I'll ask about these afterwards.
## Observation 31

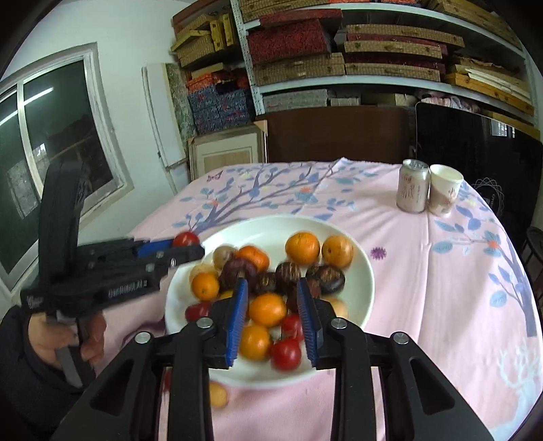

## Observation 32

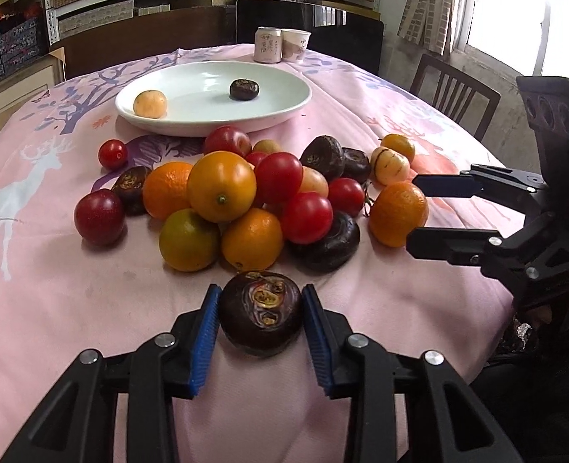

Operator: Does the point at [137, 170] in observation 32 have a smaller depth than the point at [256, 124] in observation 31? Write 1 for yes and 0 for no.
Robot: 1
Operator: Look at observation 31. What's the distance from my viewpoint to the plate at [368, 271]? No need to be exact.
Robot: approx. 9 inches
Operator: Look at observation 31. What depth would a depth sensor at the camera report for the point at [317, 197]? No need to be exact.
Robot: approx. 17 inches
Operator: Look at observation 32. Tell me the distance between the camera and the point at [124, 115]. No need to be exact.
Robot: approx. 8 inches
